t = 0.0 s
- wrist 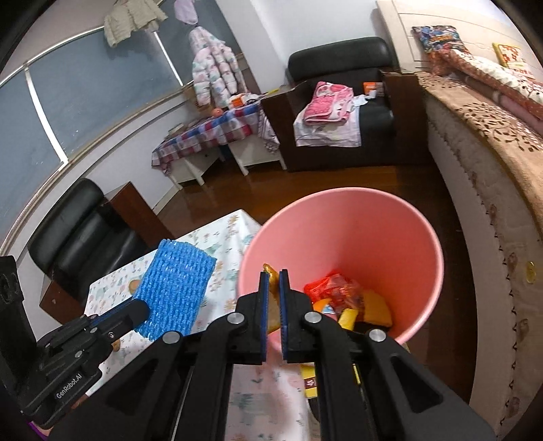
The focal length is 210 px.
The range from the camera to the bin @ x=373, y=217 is 0.271 meters.
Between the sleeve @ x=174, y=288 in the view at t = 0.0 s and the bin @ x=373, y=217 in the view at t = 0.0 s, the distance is 0.259 meters.
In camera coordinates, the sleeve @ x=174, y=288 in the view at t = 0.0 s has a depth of 0.145 meters.
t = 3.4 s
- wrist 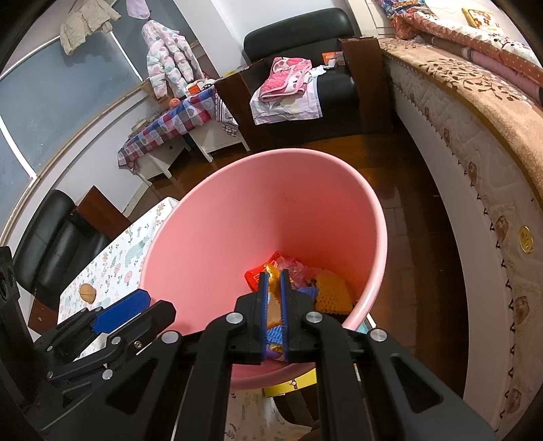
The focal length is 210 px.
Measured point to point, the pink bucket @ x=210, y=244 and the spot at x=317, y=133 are 1.039 meters apart.
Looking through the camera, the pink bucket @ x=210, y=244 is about 0.267 meters away.
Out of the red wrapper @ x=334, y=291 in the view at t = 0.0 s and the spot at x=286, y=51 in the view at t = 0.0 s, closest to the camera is the red wrapper @ x=334, y=291 in the view at t = 0.0 s.
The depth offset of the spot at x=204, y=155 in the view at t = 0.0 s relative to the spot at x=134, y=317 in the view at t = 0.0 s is 1.803 meters.
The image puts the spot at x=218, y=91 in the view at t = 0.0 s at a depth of 1.339 meters.
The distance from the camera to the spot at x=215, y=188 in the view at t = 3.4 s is 0.246 meters.
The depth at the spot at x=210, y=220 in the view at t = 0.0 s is 1.413 meters.
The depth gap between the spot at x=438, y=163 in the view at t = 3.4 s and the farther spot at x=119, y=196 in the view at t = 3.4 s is 1.134 meters.
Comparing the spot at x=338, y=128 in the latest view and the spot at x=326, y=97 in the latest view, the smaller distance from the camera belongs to the spot at x=326, y=97 in the latest view.
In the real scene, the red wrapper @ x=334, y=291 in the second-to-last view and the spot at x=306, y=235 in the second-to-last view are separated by 0.118 meters, point to point.
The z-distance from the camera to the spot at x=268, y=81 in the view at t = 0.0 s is 1.525 meters.
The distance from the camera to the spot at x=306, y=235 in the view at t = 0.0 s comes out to 0.317 meters.
